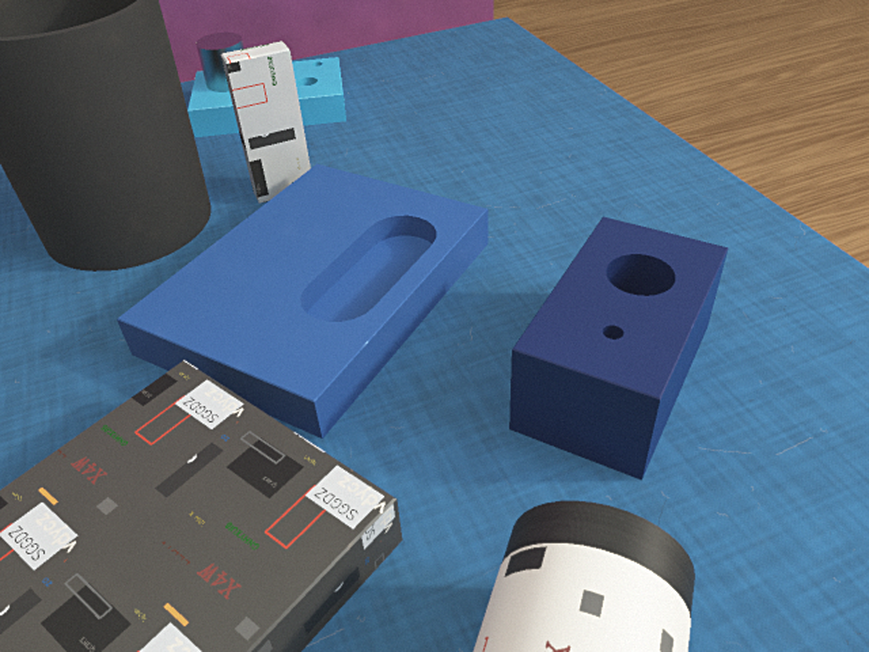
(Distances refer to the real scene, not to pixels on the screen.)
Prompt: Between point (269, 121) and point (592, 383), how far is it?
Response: ~25.4cm

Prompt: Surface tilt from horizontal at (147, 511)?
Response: ~0 deg

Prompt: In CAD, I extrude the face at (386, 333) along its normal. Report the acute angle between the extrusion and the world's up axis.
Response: ~89 deg

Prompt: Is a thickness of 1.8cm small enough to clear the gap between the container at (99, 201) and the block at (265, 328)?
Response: Yes

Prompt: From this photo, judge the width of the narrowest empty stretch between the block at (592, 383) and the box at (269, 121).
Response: ~18.9cm

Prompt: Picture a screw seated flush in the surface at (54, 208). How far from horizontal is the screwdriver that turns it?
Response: ~2 deg

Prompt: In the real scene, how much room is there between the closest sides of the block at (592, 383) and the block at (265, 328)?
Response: ~6.7cm

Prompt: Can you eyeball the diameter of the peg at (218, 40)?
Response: ~3.2cm

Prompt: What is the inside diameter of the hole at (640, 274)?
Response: ~2.8cm

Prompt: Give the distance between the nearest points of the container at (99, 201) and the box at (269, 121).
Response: ~2.4cm

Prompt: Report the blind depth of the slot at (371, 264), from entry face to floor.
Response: ~1.3cm

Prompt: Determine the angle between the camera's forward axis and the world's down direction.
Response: ~48 deg

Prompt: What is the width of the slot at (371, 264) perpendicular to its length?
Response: ~3.7cm

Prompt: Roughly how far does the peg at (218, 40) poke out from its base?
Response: ~3.0cm

